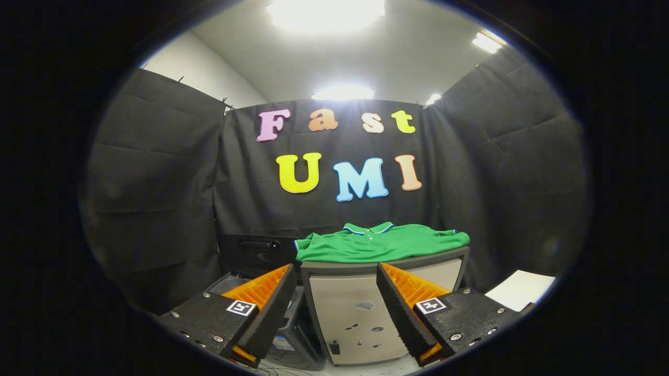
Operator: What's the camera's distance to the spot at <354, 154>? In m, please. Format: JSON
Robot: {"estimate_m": 1.173}
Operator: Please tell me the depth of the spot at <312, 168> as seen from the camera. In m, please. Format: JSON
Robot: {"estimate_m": 1.172}
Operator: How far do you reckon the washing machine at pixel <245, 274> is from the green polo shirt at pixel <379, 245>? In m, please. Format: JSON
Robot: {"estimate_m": 0.596}
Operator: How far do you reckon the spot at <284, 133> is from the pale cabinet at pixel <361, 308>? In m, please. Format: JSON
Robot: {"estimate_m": 1.295}
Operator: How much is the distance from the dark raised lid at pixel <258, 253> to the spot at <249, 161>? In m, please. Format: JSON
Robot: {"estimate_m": 0.811}
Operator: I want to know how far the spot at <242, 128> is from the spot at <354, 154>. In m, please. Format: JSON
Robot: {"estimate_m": 0.920}
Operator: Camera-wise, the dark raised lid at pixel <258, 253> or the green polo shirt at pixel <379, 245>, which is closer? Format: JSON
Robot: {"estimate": "green polo shirt"}
